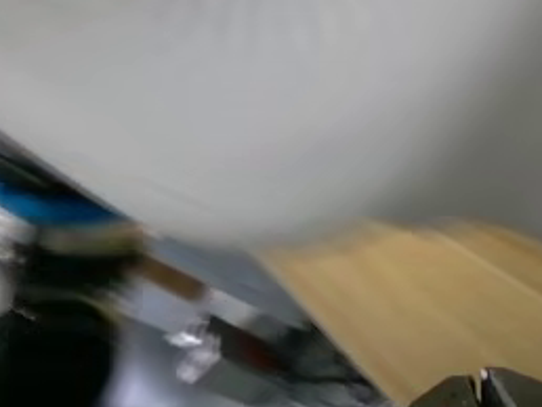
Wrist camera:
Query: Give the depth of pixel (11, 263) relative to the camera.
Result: 12.5 inches
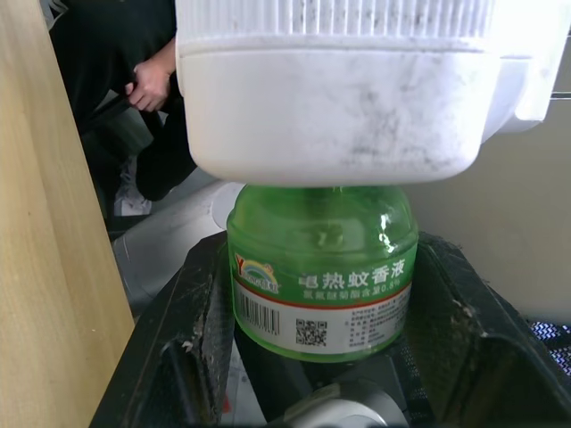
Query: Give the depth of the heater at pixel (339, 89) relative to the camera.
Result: 2.0 inches
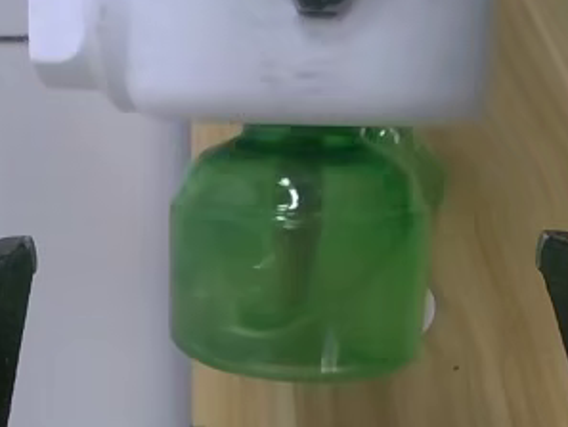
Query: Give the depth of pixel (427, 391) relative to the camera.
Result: 10.8 inches
